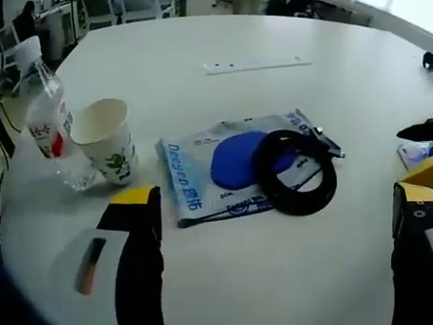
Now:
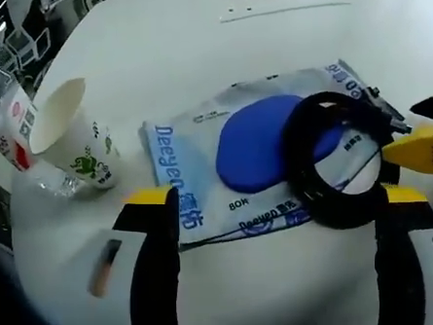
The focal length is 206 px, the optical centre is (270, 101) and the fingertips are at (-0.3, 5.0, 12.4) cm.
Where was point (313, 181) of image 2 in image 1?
[276, 184]
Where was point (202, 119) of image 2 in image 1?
[201, 143]
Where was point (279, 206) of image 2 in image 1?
[253, 198]
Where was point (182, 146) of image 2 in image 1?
[186, 158]
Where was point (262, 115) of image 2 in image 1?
[241, 143]
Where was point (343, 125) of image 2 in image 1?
[296, 152]
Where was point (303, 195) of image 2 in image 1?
[268, 192]
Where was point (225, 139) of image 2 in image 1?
[216, 156]
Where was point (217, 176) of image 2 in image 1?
[211, 178]
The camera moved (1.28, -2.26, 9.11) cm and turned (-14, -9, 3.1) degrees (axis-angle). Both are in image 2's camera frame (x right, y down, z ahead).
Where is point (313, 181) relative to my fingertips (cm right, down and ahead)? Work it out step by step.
Same point in image 1: (276, 184)
Lens distortion: small
Corrected for the turn = (276, 184) rotated by (14, 9, -3.1) degrees = (310, 129)
Parallax in y = 129 - 181 = -52 px
Pixels from centre = 129 - 101 = 28 px
Depth = (focal length · move down - pixels from centre · move ahead) / parallax = (206 · (-2.26) - 28 · 9.11) / (-52) = (-465.56 - 255.08) / (-52) = -720.64 / (-52) = 13.9 cm
Right of the camera ≈ 3.1 cm
Down from the camera ≈ 5.8 cm
Offset = (right, down, depth) - fingertips = (3.1, 5.8, 13.9) - (-0.3, 5.0, 12.4) = (3.4, 0.8, 1.5) cm
Would closing now pinch that exact spot? maybe
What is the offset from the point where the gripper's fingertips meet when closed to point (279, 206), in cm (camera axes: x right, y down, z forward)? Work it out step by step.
Same point in image 1: (253, 198)
Lens distortion: large, but it mostly cancels out here
Corrected for the turn = (253, 198) rotated by (14, 9, -3.1) degrees = (289, 142)
Parallax in y = 142 - 206 = -64 px
Pixels from centre = 142 - 101 = 41 px
Depth = (focal length · move down - pixels from centre · move ahead) / parallax = (206 · (-2.26) - 41 · 9.11) / (-64) = (-465.56 - 373.51) / (-64) = -839.07 / (-64) = 13.1 cm
Right of the camera ≈ 0.6 cm
Down from the camera ≈ 7.3 cm
Offset = (right, down, depth) - fingertips = (0.6, 7.3, 13.1) - (-0.3, 5.0, 12.4) = (0.9, 2.3, 0.7) cm
Would closing now pinch that exact spot? no
